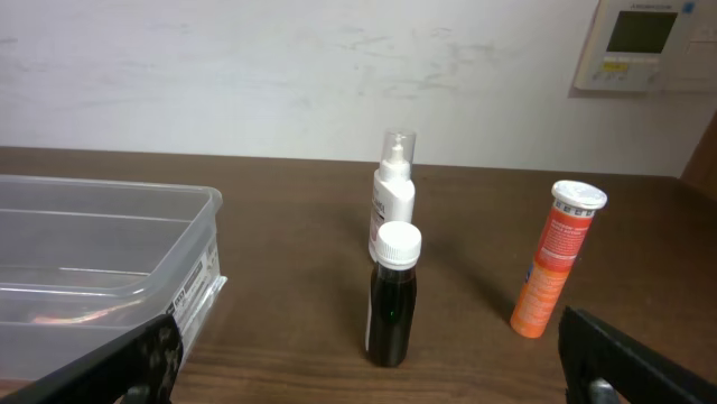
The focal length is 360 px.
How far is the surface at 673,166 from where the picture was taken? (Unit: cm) 64.5 centimetres
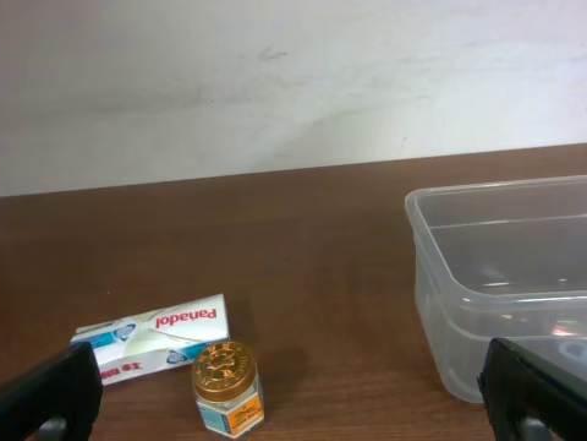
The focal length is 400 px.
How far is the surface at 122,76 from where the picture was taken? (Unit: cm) 56.7 centimetres
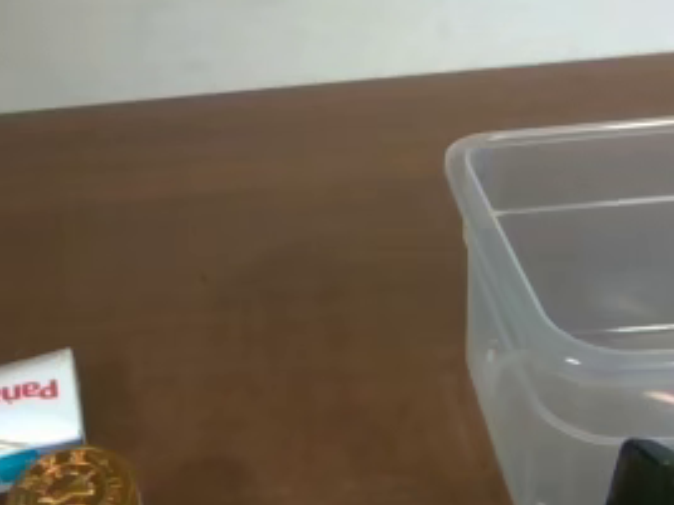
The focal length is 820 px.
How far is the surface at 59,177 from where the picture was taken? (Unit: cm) 51.3 centimetres
